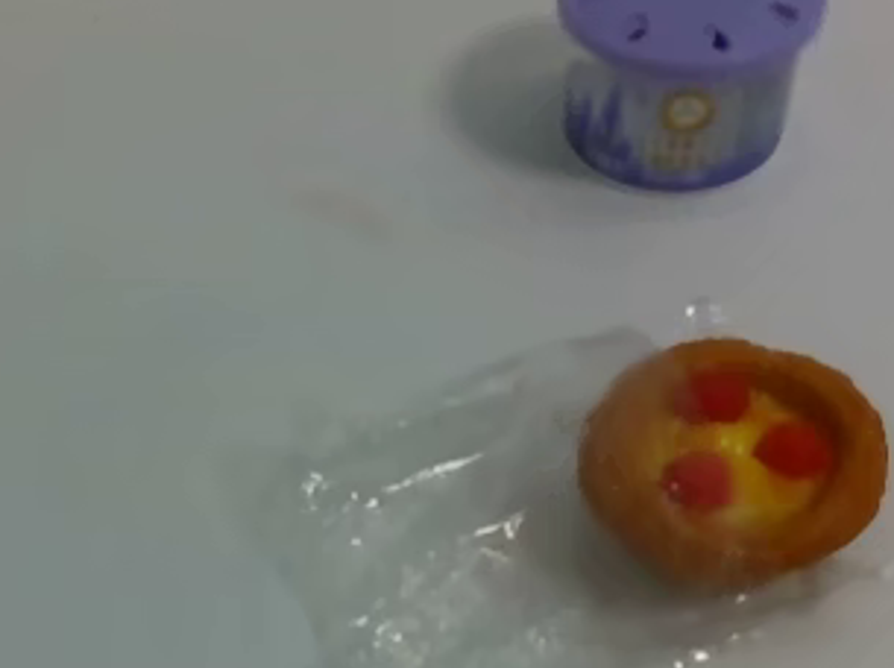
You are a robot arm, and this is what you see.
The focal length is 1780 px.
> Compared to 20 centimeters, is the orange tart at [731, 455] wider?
no
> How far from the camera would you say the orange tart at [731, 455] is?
0.444 meters
